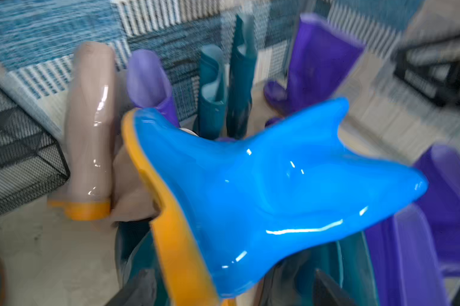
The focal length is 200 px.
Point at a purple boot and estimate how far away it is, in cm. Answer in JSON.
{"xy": [149, 87], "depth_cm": 31.7}
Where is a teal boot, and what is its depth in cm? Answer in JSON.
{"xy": [245, 53], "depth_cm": 38.7}
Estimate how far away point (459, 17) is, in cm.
42.1
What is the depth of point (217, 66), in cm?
37.6
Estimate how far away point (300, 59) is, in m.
0.52
